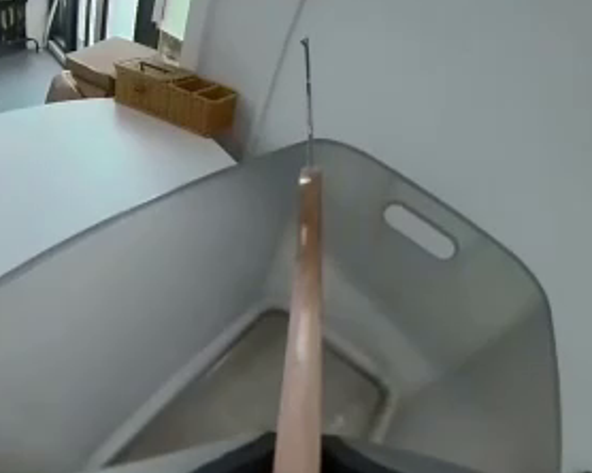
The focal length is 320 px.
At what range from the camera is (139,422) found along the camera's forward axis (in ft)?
0.92

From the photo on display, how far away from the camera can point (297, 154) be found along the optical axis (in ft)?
0.95

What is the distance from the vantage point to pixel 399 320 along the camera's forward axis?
37.3 cm

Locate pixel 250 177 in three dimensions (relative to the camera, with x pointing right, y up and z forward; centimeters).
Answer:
(-3.5, 4.5, 24.6)

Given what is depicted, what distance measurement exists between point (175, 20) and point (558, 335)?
189.2 cm

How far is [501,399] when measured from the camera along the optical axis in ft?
0.69

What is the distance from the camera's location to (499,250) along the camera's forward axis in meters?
0.29

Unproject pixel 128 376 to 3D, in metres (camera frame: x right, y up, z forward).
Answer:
(-0.140, -0.113, 0.234)

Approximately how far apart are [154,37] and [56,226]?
63.25 inches

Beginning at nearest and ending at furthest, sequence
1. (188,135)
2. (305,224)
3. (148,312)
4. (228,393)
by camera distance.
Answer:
(305,224)
(148,312)
(228,393)
(188,135)

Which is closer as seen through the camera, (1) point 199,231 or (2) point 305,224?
(2) point 305,224

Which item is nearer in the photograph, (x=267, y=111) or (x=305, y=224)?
(x=305, y=224)

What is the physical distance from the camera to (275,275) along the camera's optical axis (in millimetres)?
411

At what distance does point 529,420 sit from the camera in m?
0.17

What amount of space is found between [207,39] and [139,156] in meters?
0.43

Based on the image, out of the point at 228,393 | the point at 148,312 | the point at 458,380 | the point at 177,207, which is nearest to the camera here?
the point at 177,207

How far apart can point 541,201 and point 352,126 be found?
36.5 centimetres

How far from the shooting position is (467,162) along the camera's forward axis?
0.50 metres

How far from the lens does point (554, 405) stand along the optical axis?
0.521 ft

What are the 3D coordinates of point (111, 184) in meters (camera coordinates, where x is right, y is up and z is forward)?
(-0.329, 0.099, 0.536)

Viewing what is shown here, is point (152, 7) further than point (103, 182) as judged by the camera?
Yes

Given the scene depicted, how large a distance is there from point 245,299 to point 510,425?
30.3 centimetres

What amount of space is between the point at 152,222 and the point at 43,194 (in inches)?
17.89
